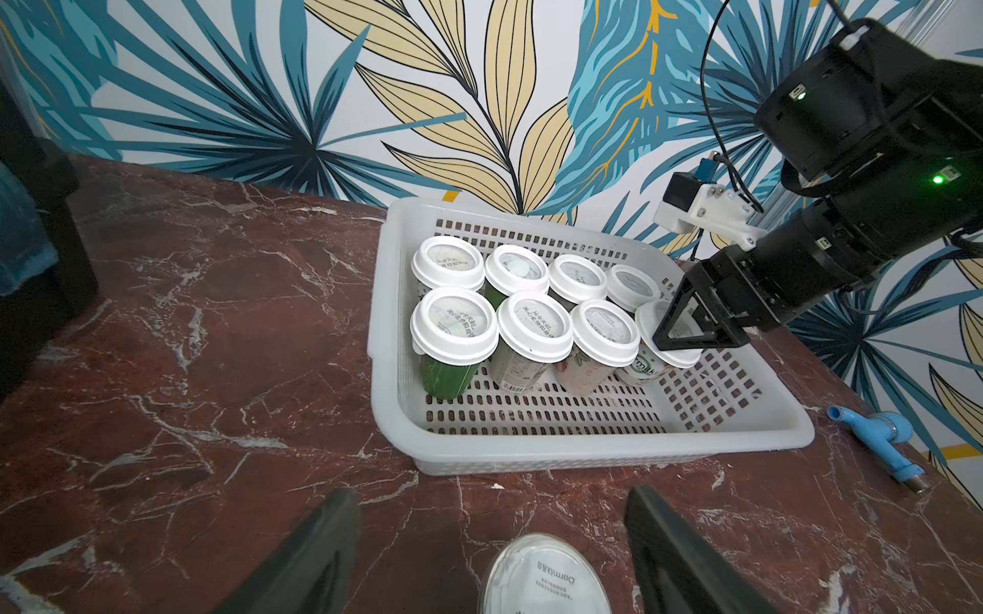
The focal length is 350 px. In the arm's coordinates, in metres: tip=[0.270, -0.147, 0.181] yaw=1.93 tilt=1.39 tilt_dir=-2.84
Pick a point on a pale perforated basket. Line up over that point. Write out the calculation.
Pale perforated basket: pixel (585, 444)
Spot straight below the gripper: below the picture
Gap right in the picture ≈ 0.080 m
Gap up in the picture ≈ 0.069 m
Picture right, in the arm's axes = (cos(yaw), sin(yaw)) = (cos(1.93), sin(1.93)) = (-0.352, 0.936)
Picture up, in the arm's axes = (-sin(yaw), cos(yaw)) = (-0.936, -0.352)
Move = gap right × picture right + gap up × picture up = 0.080 × (-0.352, 0.936) + 0.069 × (-0.936, -0.352) = (-0.093, 0.051) m
New position = tip + move = (0.270, -0.147) + (-0.093, 0.051) = (0.177, -0.096) m
Length of the move = √((-0.093)² + 0.051²) = 0.106 m
Already lined up (within 0.02 m)? 0.106 ≥ 0.02, so no
